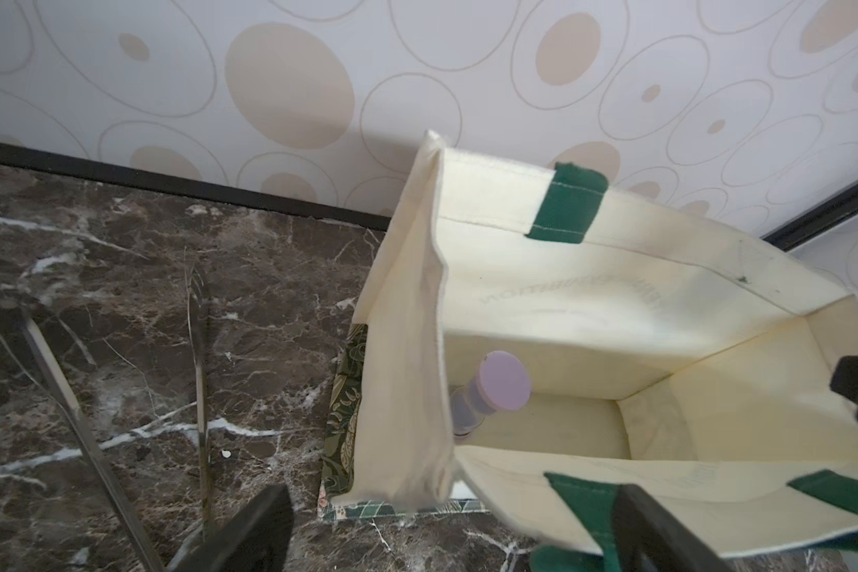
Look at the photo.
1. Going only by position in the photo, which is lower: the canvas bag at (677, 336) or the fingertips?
In the photo, the fingertips appear lower than the canvas bag at (677, 336).
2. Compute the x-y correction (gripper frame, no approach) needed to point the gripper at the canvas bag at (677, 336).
Move the gripper 19.9cm to the right and 7.0cm down.
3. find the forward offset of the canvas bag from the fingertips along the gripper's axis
Something like 19.9cm.
